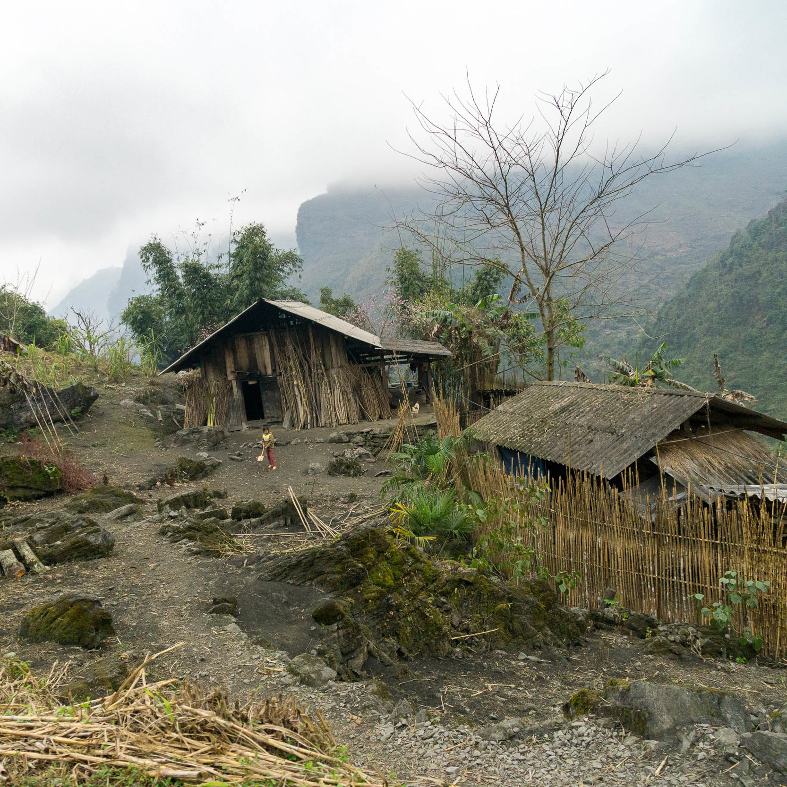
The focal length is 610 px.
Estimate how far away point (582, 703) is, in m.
4.043
